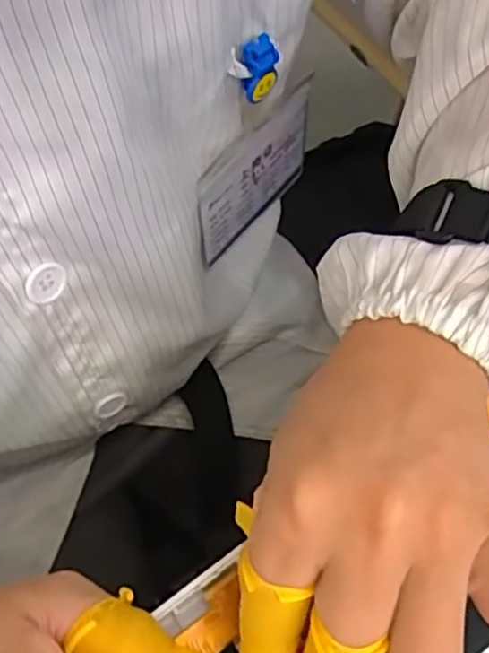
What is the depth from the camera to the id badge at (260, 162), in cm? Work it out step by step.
Edges: (309, 78), (205, 269)
Real size across the view: about 12.0 cm
Size in the image = sqrt((309 - 205)^2 + (269 - 78)^2) = 217 px
Focal length: about 670 px
Distance = focal length * real size / size in the image = 670 * 12.0 / 217 = 37.1 cm
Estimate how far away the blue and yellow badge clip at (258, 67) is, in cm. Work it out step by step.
Edges: (257, 35), (261, 101)
Real size across the view: about 3.1 cm
Size in the image = sqrt((261 - 257)^2 + (101 - 35)^2) = 66 px
Distance = focal length * real size / size in the image = 670 * 3.1 / 66 = 31.5 cm
